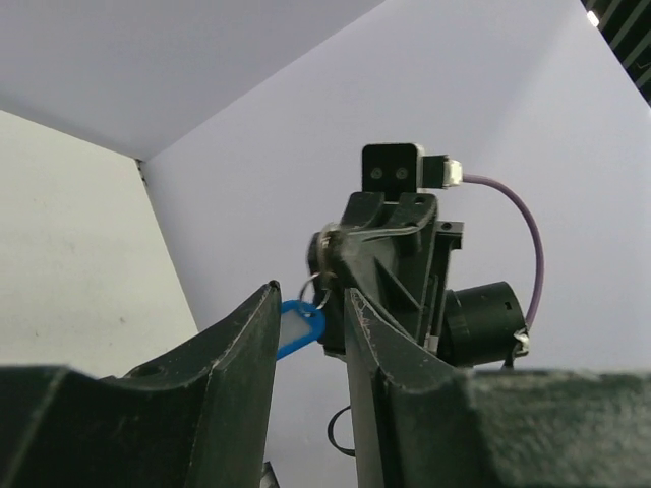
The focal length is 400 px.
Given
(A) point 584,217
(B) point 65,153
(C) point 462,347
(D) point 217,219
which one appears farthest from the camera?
(D) point 217,219

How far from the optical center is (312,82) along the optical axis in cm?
85.3

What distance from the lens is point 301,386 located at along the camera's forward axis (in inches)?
31.64

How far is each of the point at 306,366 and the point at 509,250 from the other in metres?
0.443

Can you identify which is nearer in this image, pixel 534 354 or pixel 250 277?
pixel 534 354

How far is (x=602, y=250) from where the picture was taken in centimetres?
66.4

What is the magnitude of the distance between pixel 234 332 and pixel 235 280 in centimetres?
79.2

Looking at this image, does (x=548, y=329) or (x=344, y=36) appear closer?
(x=548, y=329)

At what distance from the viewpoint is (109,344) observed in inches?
24.32

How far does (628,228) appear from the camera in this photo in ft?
2.153

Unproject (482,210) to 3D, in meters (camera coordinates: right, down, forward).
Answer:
(0.290, -0.069, 0.727)

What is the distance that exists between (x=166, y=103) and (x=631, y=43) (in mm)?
2528

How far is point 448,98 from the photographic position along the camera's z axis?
76.5 centimetres

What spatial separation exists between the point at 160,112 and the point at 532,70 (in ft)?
2.401

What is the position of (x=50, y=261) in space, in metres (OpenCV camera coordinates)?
(-0.409, 0.020, 0.593)

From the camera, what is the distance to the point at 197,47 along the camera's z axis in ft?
2.361

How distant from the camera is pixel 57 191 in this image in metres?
0.669

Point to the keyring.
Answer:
[321,289]
